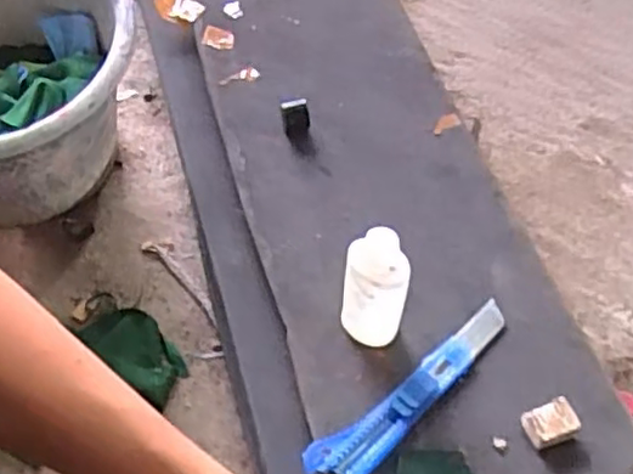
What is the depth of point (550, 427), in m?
0.454
